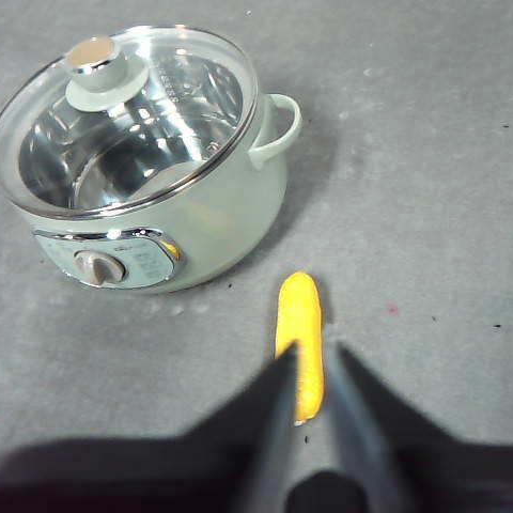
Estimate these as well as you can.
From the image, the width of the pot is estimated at 219 millimetres.
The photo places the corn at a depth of 396 millimetres.
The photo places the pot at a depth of 412 millimetres.
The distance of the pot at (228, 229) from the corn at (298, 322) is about 100 millimetres.
